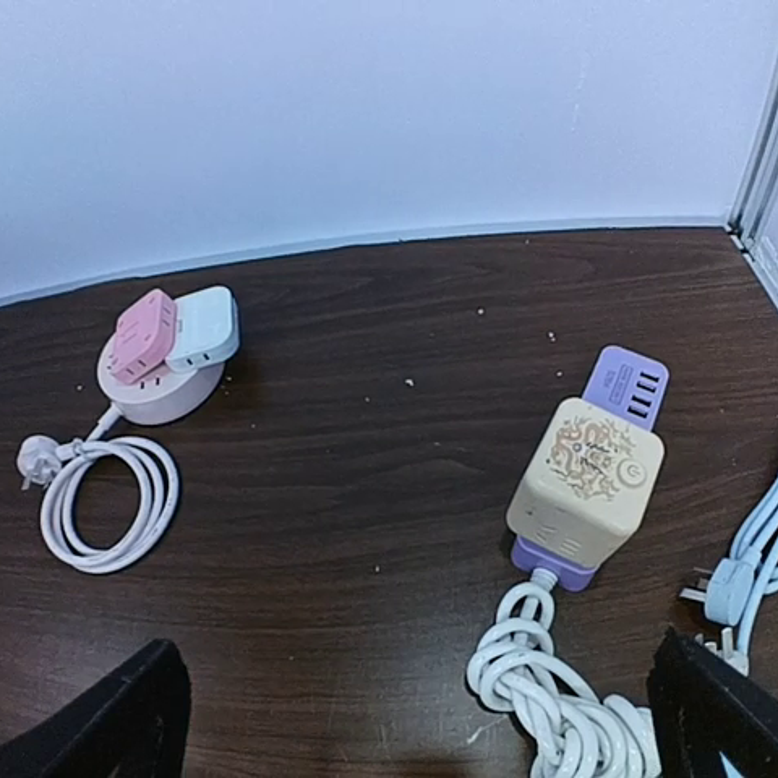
Need to move the gripper toward the round pink socket — which way sideways should it go?
Answer:
Left.
Would you say my fingertips are to the left of the purple strip? Return a boolean.
Answer:
True
So to get the round pink socket to the beige cube plug, are we moving it closer to the camera or farther from the camera?
Answer:
Closer.
What should the robot do to move the beige cube plug at (584, 470) to where the purple strip at (628, 386) is? Give the distances along the camera's left/right, up/down and forward/back.
Answer:
Right 6.2 cm, then up 3.7 cm, then forward 10.0 cm.
